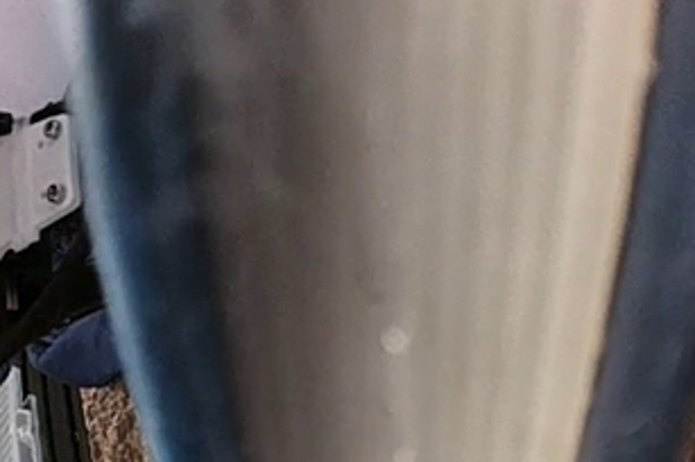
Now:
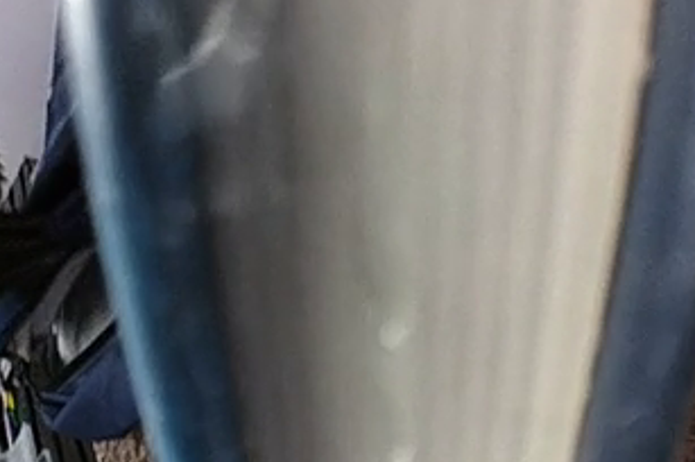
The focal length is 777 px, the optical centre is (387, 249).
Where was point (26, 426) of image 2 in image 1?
[15, 370]
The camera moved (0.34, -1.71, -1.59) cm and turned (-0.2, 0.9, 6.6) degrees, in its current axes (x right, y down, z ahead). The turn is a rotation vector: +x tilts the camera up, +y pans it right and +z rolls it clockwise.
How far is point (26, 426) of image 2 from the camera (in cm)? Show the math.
In image 1: (15, 370)
Lens distortion: too large to triangulate
Depth ≈ 59.2 cm
